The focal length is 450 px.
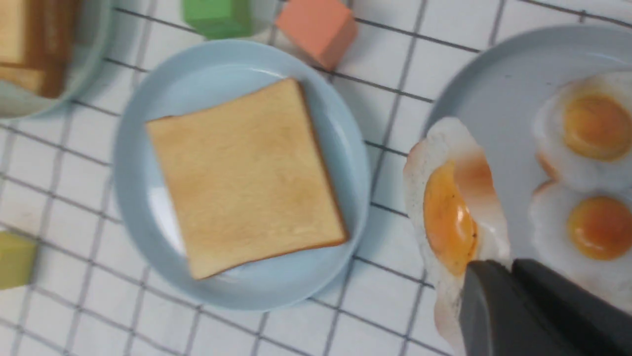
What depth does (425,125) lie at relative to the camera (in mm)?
287

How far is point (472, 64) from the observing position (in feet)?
0.913

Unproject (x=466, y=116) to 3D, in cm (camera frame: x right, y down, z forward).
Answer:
(9.1, -4.5, 29.1)

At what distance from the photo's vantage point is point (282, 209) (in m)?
0.290

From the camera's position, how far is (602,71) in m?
0.271

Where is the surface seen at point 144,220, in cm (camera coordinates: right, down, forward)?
(-13.6, 2.6, 33.7)

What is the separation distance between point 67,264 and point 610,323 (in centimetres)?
38.2

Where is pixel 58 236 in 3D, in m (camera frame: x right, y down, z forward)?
(-0.214, 0.040, 0.361)

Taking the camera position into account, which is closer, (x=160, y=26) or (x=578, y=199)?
(x=578, y=199)

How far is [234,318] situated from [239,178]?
4.23 inches

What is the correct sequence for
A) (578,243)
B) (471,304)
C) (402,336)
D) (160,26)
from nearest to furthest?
(471,304), (578,243), (402,336), (160,26)

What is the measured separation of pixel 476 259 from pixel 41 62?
13.22 inches

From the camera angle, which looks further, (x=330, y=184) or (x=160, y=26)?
(x=160, y=26)

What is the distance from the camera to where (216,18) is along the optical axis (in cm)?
29.0

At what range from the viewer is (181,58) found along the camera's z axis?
0.311m

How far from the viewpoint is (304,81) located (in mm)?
298

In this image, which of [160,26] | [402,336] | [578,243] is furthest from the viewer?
[160,26]

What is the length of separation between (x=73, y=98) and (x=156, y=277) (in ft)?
0.506

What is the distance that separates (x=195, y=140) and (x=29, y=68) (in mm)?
138

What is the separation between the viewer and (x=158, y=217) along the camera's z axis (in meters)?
0.340

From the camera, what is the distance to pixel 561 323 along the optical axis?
0.085 meters

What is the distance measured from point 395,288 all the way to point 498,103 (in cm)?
13.8

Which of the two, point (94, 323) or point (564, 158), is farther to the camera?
point (94, 323)
